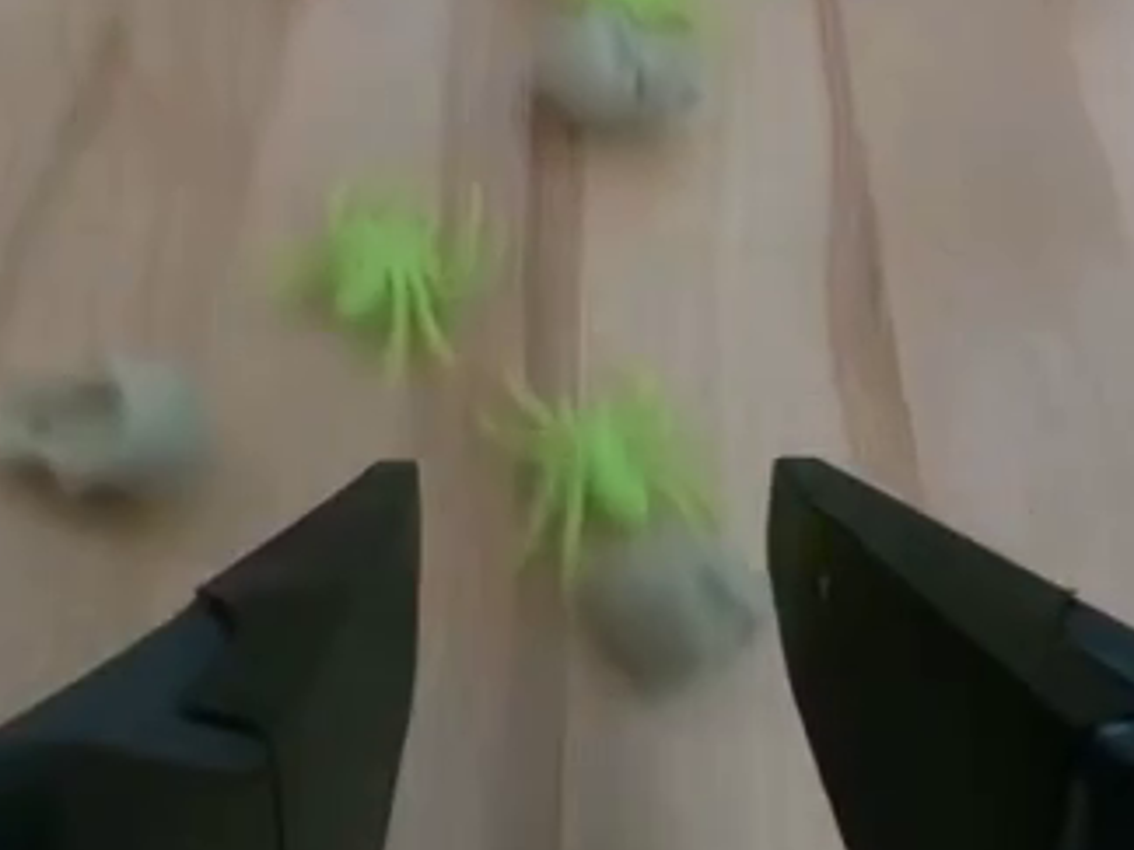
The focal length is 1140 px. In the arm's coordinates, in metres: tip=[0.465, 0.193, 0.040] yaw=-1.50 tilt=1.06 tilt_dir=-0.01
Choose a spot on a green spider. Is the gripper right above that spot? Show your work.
Green spider: pixel (600, 470)
Where the gripper would land: (533, 615)
Gap right in the picture ≈ 0.009 m
Gap up in the picture ≈ 0.019 m
Picture right, in the arm's axes = (cos(yaw), sin(yaw)) = (cos(-1.50), sin(-1.50)) = (0.071, -0.997)
Picture up, in the arm's axes = (-sin(yaw), cos(yaw)) = (0.997, 0.071)
Move = gap right * picture right + gap up * picture up = 0.009 * (0.071, -0.997) + 0.019 * (0.997, 0.071) = (0.020, -0.008) m
Goal = tip + move = (0.465, 0.193) + (0.020, -0.008) = (0.485, 0.185) m
Distance to move = sqrt(0.020^2 + (-0.008)^2) = 0.022 m
Lined up (within 0.02 m)? 0.022 >= 0.02, so no
